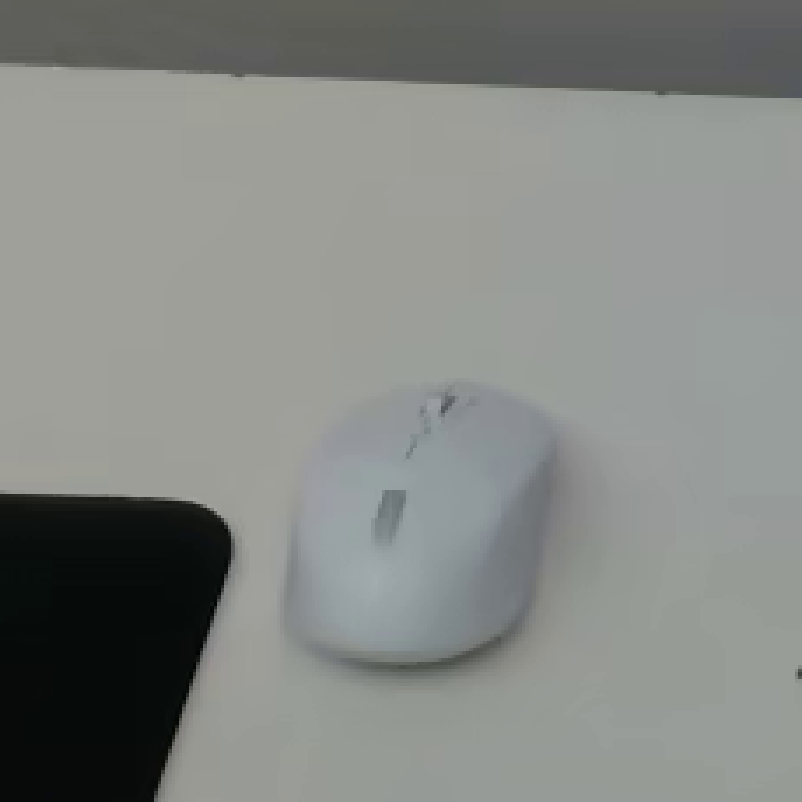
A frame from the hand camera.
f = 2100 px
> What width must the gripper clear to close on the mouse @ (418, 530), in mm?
55 mm.
